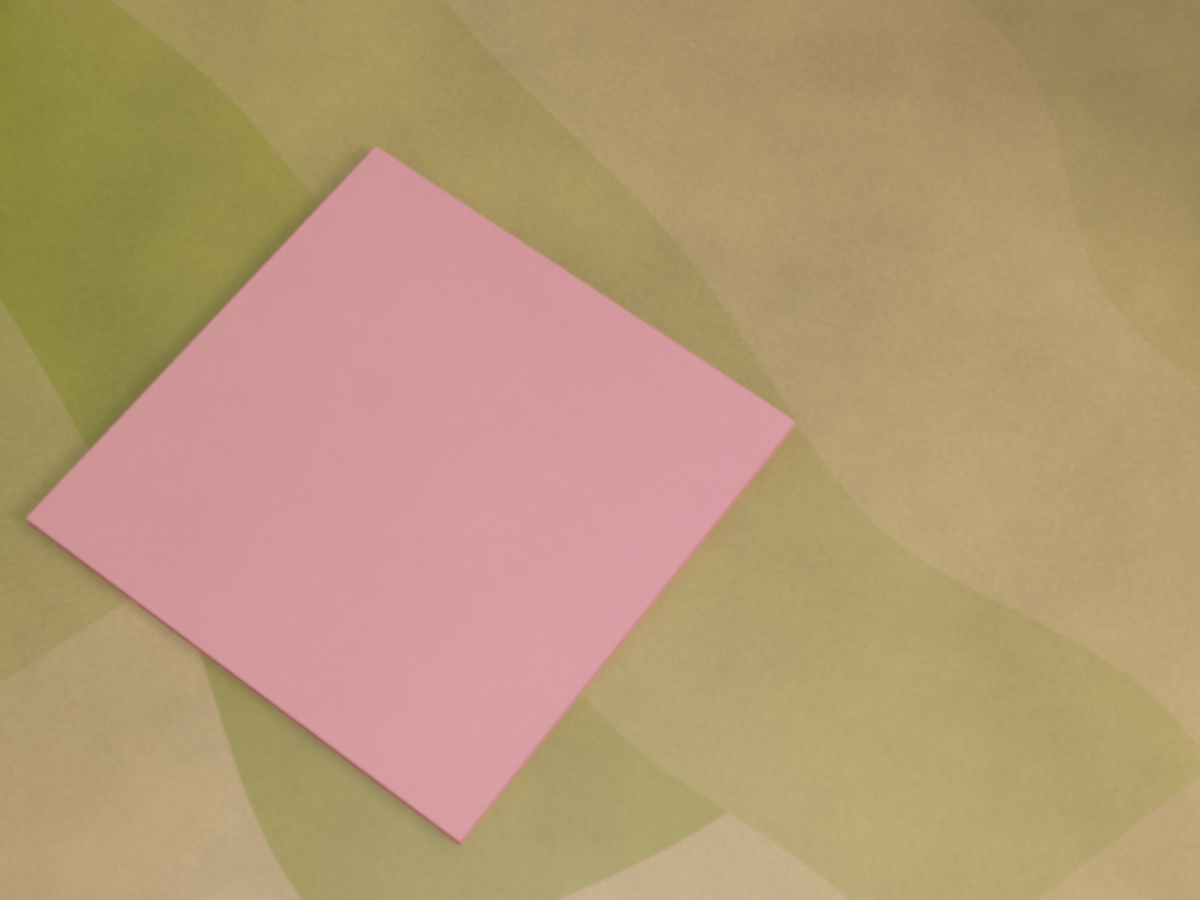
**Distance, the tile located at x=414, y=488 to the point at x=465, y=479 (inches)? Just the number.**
0.3

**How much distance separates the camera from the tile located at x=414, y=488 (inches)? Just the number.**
13.6

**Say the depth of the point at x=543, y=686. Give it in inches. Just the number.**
13.1

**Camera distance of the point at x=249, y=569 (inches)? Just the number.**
13.4

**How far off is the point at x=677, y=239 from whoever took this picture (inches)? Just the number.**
14.5

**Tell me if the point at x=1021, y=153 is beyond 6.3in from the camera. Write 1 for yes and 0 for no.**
1

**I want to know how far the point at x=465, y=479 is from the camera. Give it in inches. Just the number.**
13.7

